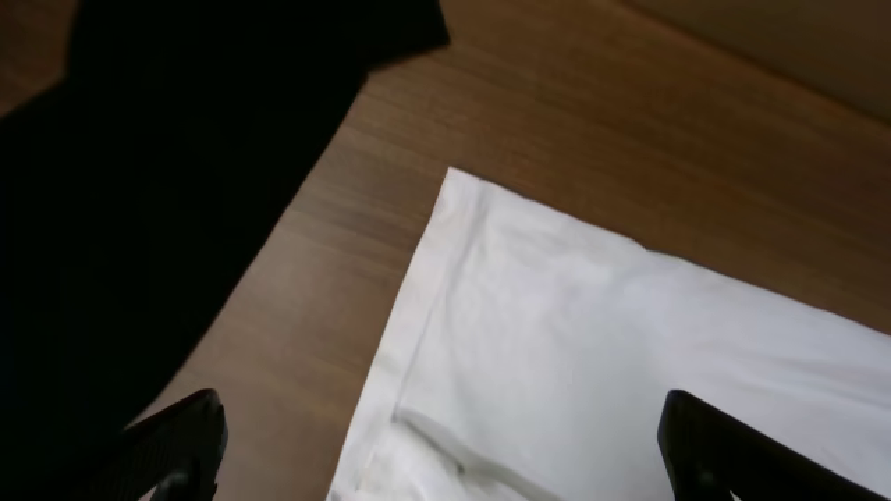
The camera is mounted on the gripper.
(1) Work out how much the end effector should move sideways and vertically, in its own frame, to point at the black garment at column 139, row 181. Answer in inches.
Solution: 8.4 to the left, then 0.8 down
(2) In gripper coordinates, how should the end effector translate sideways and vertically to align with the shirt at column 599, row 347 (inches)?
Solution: 4.2 to the right, then 5.0 down
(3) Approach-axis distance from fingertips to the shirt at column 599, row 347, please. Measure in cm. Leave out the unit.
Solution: 18.5
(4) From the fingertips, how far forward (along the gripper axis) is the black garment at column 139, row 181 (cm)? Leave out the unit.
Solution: 23.0
